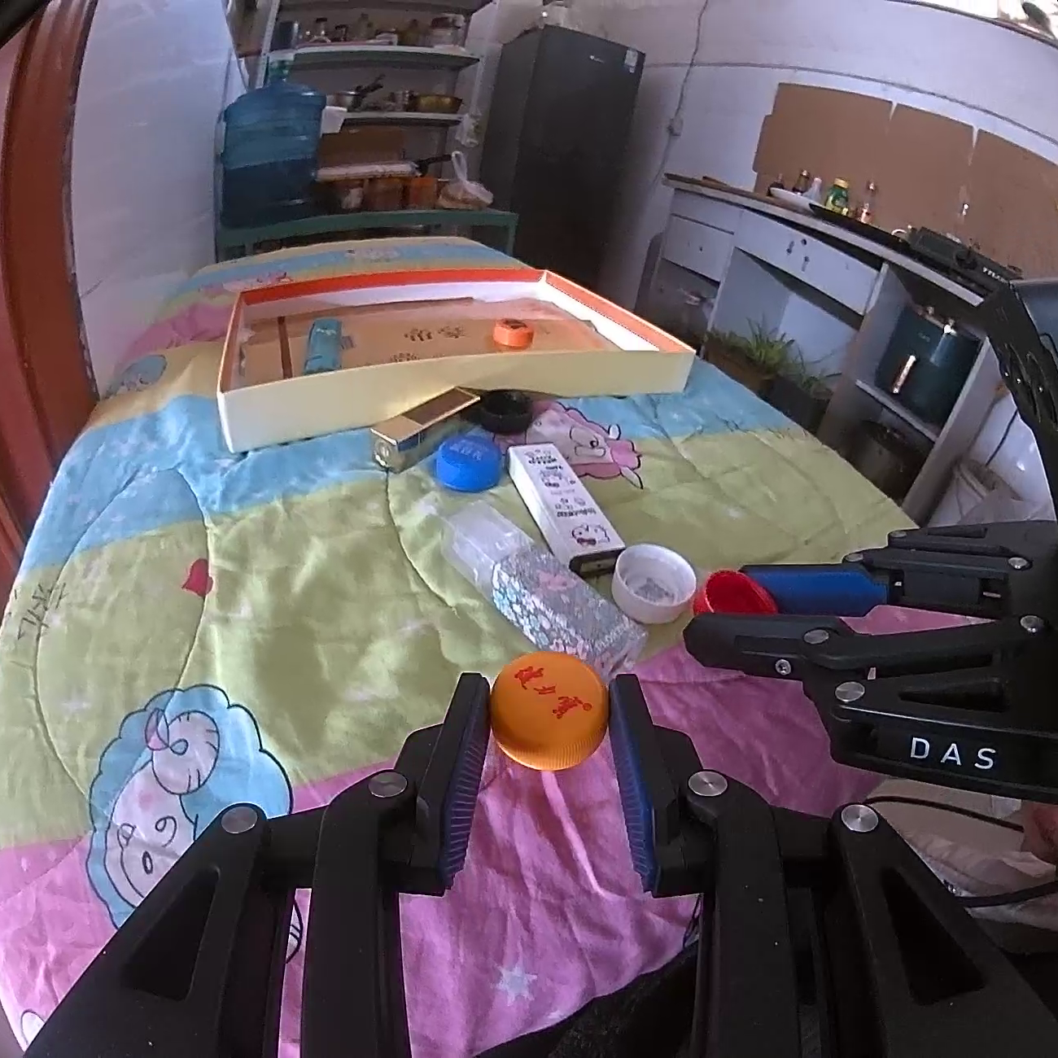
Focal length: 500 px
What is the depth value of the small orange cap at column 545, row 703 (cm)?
11.5 cm
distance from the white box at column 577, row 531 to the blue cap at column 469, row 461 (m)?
0.059 m
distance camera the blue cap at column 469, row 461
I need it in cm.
21.2 cm
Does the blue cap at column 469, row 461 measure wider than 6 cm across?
No
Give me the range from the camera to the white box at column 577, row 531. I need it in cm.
19.1 cm
